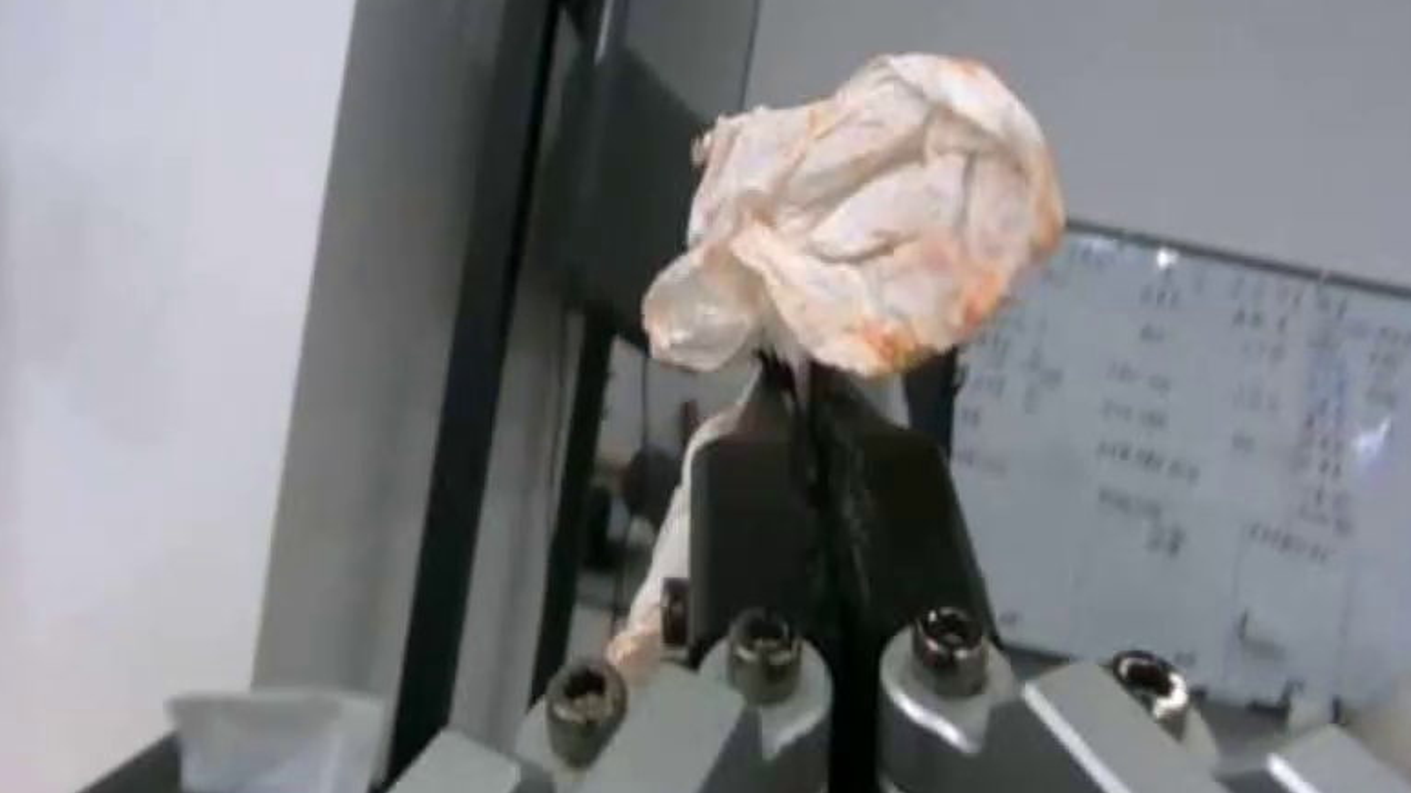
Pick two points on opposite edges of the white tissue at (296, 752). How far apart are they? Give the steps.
Actual size ≈ 12.6 cm
Edges: (179, 735), (378, 764)
Size in the image = sqrt((378 - 179)^2 + (764 - 735)^2) = 201 px
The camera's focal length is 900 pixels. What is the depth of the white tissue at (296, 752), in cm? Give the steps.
Distance = focal length * actual size / size in the image = 900 * 12.6 / 201 = 56.4 cm
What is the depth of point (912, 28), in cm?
292.2
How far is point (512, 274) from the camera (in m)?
0.81
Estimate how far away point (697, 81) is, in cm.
125.5
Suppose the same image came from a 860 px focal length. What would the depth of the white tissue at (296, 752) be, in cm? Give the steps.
Distance = focal length * actual size / size in the image = 860 * 12.6 / 201 = 53.9 cm
